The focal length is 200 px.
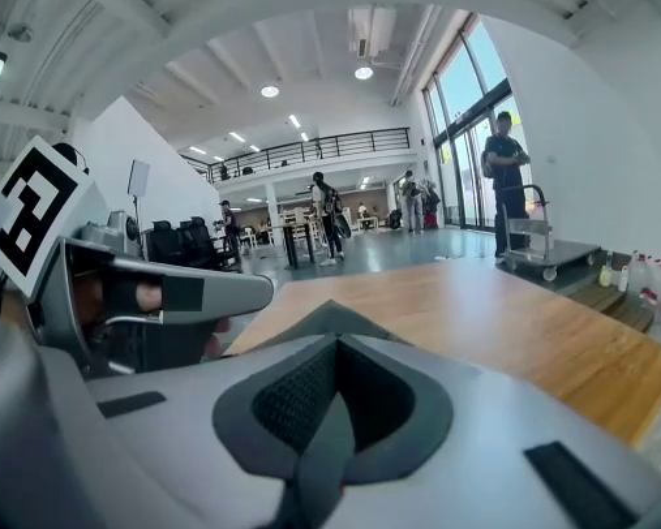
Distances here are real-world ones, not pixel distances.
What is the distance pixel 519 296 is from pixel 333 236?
282.7 centimetres

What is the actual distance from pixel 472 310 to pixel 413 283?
30.5 centimetres

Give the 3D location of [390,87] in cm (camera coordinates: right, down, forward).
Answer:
(193.0, -570.7, 475.8)

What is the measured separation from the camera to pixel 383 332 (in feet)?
1.19

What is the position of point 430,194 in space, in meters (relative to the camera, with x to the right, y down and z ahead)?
(2.855, -1.941, 4.968)

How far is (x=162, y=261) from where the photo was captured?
2.30 metres

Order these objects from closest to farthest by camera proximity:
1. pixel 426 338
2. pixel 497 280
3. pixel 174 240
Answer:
pixel 426 338 → pixel 497 280 → pixel 174 240

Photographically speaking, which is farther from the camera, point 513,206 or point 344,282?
point 513,206

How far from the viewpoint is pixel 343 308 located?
41.7 cm

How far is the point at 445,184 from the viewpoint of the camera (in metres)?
4.71

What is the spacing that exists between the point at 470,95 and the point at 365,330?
5.00m

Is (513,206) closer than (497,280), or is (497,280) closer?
(497,280)

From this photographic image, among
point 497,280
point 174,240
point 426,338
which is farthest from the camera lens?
point 174,240

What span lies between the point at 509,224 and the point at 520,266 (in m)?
0.51

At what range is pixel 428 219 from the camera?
17.274 ft

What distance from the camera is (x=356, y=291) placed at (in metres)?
0.84

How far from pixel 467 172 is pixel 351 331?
5.00 metres

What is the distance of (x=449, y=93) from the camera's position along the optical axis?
3.21 m

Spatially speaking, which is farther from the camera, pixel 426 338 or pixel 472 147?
pixel 472 147

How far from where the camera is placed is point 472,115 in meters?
2.68

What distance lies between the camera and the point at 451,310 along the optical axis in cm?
54.2

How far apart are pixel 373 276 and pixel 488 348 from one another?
24.83 inches

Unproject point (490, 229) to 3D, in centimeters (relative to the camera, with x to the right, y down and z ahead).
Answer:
(330.8, -63.9, 332.2)
